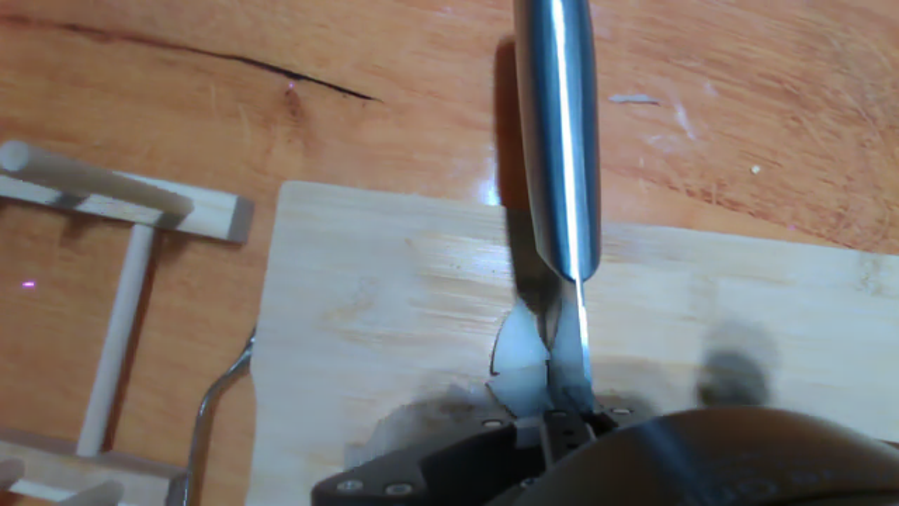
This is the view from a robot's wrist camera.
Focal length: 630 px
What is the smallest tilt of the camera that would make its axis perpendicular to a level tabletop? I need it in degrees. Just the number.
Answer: 5
